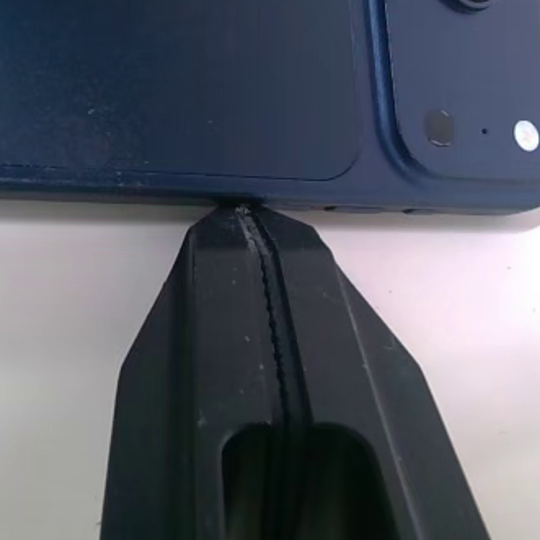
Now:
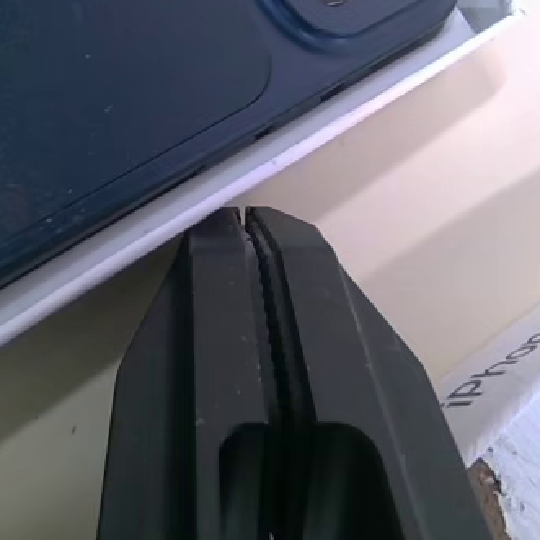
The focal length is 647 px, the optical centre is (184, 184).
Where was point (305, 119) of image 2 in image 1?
moved
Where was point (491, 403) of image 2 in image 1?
out of view
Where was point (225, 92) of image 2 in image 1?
moved
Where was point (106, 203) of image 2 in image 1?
moved
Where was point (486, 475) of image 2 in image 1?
out of view
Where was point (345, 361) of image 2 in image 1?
on the gripper
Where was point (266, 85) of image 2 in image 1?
moved
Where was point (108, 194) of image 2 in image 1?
moved
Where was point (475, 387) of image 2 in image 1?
out of view
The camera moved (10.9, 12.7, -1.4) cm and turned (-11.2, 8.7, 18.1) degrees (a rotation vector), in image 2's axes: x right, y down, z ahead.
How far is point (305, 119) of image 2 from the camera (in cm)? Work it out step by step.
Match in image 1: it moved, so can't triangulate
Estimated depth ≈ 9.8 cm
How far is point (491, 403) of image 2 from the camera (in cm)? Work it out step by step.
Match in image 1: out of view, so can't triangulate
Estimated depth ≈ 9.5 cm
